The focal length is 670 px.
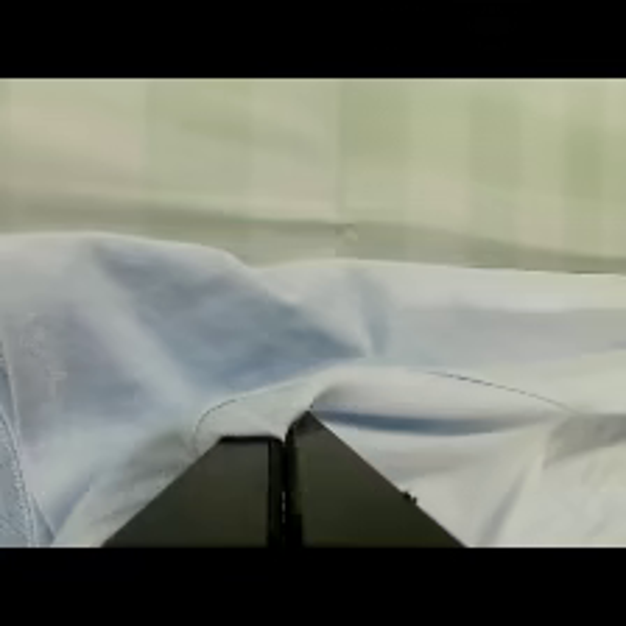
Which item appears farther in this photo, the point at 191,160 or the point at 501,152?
the point at 501,152

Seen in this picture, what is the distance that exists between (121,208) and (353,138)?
0.323 feet

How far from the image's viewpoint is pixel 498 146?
30.7 centimetres

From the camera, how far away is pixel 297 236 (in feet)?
0.79

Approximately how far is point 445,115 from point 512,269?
0.264 ft

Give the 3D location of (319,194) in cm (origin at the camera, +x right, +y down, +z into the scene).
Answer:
(1.0, -4.7, 24.6)

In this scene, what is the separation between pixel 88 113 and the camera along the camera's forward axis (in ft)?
0.64

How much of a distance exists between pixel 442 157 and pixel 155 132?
13.2 centimetres

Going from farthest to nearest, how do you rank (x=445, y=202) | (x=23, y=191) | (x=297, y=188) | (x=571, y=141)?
(x=571, y=141) > (x=445, y=202) > (x=297, y=188) > (x=23, y=191)

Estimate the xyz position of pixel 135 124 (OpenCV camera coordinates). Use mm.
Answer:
(-47, -60, 203)

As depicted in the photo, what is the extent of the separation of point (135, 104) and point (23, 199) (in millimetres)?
46

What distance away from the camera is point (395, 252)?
0.889 feet

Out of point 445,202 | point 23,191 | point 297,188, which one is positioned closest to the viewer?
point 23,191

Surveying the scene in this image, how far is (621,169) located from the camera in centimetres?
37.2

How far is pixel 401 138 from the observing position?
0.884 feet

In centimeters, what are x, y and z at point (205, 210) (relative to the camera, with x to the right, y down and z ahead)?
(-2.8, -3.7, 21.8)

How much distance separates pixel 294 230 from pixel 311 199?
14mm

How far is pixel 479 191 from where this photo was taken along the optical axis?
300 mm

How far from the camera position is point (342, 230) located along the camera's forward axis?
25.3 cm

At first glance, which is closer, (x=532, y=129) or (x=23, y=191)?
(x=23, y=191)

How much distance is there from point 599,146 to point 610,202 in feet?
0.10

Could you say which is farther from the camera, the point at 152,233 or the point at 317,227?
the point at 317,227

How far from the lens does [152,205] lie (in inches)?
8.14
